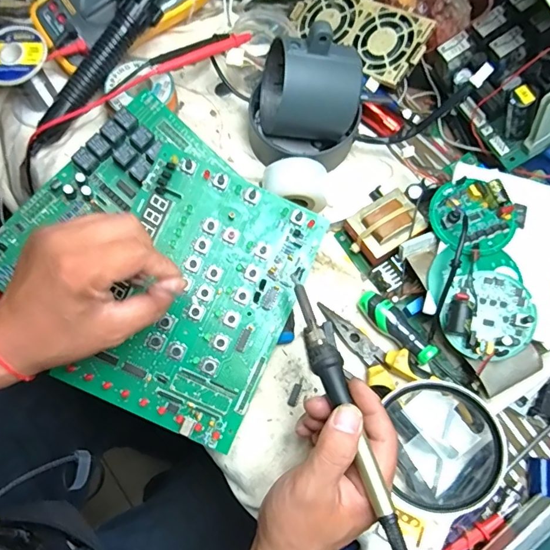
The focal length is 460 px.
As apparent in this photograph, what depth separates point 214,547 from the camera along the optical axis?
48.1 cm

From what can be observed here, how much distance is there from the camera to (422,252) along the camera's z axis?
0.413 meters

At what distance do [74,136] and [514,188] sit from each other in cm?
42.3

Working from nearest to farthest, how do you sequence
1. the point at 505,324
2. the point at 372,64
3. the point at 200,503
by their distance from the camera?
the point at 505,324 < the point at 372,64 < the point at 200,503

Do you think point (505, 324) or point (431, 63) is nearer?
point (505, 324)

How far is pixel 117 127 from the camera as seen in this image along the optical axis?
0.419m

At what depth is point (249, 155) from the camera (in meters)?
0.482

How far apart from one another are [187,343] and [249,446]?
10.2 centimetres

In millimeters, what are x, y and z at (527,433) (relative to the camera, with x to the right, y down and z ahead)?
(221, 140, 413)

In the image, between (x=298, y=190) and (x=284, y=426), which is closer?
(x=284, y=426)

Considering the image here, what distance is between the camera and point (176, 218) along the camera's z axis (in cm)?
39.1

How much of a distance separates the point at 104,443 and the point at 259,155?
44.2cm

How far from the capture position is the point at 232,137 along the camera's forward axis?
490mm

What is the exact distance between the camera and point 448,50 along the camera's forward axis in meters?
0.445

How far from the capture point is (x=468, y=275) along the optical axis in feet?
1.287

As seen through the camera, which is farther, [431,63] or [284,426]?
[431,63]

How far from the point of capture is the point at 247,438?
382 mm

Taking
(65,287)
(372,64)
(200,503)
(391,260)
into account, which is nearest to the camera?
(65,287)

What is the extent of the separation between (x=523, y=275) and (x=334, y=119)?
0.210 metres

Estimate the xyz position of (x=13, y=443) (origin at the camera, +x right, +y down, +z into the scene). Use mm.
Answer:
(-302, 194, 498)

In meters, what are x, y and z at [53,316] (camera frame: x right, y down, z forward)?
(-0.136, 0.025, 0.272)
